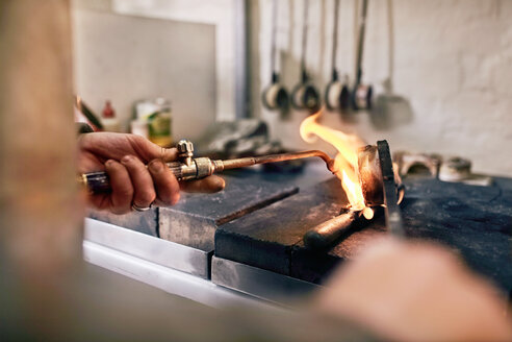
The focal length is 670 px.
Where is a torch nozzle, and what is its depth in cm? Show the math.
Location: (274, 160)
Opposite edges: (215, 163), (333, 160)
Apparent span = √((333 − 215)² + (163 − 160)²) = 118 px
Actual span ≈ 15.0 cm
Depth = focal length × actual span / apparent span = 670 × 15.0 / 118 = 85.2 cm
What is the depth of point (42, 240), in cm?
48.6
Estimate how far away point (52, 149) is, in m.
0.484
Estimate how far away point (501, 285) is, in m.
0.720
